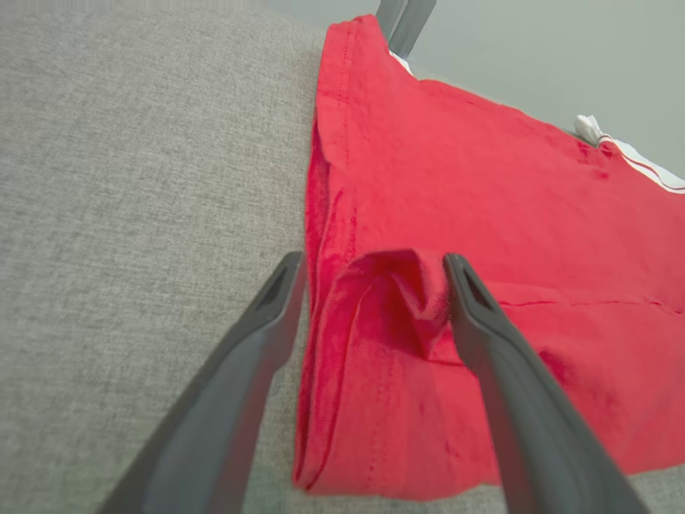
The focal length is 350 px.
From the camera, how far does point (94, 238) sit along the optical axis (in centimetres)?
11.4

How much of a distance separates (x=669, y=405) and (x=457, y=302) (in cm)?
15.8

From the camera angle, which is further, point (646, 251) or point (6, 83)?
point (646, 251)

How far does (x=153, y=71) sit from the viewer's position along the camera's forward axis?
0.16 meters

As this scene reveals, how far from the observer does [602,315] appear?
166mm

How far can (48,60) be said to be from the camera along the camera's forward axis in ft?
0.48

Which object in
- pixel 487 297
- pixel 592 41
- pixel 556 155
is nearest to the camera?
pixel 487 297

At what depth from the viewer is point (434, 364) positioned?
0.421 feet

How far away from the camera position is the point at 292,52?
0.21 metres

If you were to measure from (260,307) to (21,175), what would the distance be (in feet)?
0.33

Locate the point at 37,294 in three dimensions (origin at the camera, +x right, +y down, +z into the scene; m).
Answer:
(-0.087, 0.011, 0.101)

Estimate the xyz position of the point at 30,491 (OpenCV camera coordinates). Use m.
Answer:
(-0.073, 0.055, 0.082)

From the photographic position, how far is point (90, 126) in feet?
0.44

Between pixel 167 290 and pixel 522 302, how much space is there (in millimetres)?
146

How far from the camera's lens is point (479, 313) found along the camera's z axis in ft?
0.26

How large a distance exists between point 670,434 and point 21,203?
0.907 ft

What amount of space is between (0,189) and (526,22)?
0.66 metres

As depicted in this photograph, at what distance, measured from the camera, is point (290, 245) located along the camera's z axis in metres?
0.14

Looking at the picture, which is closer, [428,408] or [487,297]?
[487,297]

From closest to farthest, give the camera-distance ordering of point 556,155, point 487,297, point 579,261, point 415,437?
point 487,297, point 415,437, point 579,261, point 556,155

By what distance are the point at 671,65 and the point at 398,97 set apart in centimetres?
69.4

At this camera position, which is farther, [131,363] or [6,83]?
[6,83]

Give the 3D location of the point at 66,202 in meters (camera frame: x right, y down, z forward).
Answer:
(-0.091, -0.018, 0.117)
